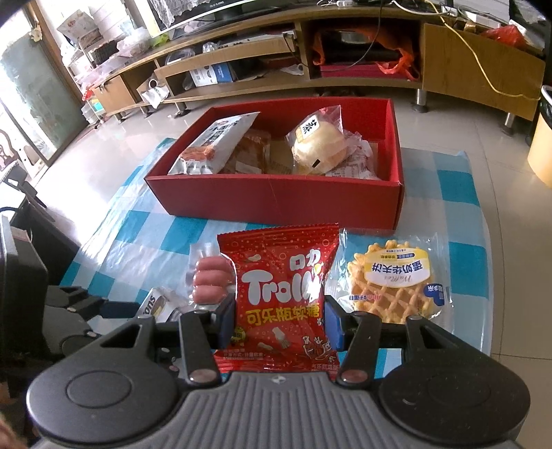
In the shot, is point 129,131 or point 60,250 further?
point 129,131

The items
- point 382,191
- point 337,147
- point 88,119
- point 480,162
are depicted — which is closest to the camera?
point 382,191

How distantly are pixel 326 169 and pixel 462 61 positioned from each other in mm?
693

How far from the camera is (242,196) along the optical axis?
10.04 inches

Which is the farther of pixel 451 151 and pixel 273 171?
pixel 451 151

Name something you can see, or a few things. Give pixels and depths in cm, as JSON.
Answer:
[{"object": "red Trolli candy bag", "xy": [279, 293], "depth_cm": 14.0}, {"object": "wrapped waffle", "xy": [393, 279], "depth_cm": 19.2}, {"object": "white snack bag", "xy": [216, 141], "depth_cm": 28.2}, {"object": "red box", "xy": [276, 196], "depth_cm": 24.0}, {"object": "wrapped bun", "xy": [319, 144], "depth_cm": 24.6}]

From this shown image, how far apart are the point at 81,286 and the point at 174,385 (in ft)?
1.245

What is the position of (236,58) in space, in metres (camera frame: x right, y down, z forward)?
(-0.153, -0.661, 0.760)

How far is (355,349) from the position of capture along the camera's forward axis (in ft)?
0.225

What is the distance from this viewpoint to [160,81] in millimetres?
1063

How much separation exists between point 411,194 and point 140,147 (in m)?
1.272

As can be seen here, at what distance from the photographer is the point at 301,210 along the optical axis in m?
0.247

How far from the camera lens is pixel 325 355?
0.398 feet

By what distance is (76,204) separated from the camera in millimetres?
1042

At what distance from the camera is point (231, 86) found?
0.928m

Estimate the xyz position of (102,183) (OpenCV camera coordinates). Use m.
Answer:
(-0.880, -0.287, 1.052)

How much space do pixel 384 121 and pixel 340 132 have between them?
0.371ft

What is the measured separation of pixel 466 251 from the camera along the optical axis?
0.693 feet
